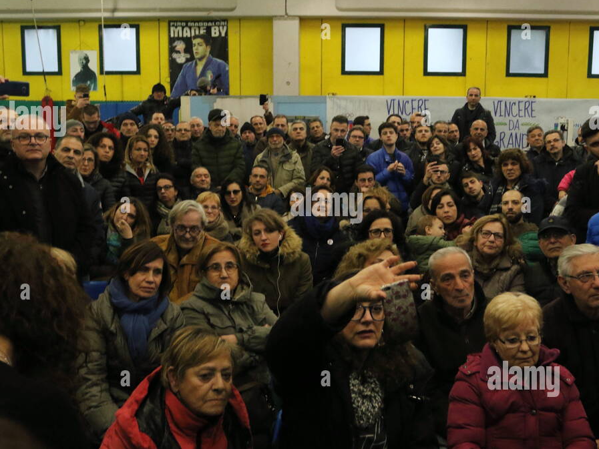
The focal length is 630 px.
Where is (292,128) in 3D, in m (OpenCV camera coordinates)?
(-0.09, -1.19, 7.91)

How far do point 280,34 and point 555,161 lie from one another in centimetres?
876

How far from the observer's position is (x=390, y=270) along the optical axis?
161 cm

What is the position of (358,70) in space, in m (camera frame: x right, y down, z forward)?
(1.32, -3.41, 14.05)

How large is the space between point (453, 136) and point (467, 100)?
1629 mm

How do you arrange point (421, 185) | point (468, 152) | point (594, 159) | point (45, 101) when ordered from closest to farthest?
point (594, 159) → point (421, 185) → point (468, 152) → point (45, 101)

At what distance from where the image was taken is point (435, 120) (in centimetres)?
1043

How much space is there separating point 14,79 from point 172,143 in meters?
8.84

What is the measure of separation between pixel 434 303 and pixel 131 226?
2510 millimetres

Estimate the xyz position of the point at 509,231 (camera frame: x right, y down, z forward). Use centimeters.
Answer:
(120, 4, 357)

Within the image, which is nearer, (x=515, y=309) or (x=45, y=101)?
(x=515, y=309)

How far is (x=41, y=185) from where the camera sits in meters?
3.81

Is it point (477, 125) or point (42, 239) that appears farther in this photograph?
point (477, 125)

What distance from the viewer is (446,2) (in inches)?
529

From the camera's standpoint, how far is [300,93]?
45.5 ft

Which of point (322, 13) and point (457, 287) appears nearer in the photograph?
point (457, 287)

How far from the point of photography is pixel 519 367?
230 centimetres

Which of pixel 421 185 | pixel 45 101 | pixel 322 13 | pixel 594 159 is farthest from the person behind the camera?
pixel 322 13

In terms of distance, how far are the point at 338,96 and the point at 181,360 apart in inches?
358

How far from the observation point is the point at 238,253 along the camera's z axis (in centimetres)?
332

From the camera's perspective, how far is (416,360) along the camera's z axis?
234 cm

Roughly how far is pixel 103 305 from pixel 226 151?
4201 mm

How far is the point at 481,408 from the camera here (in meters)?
2.25
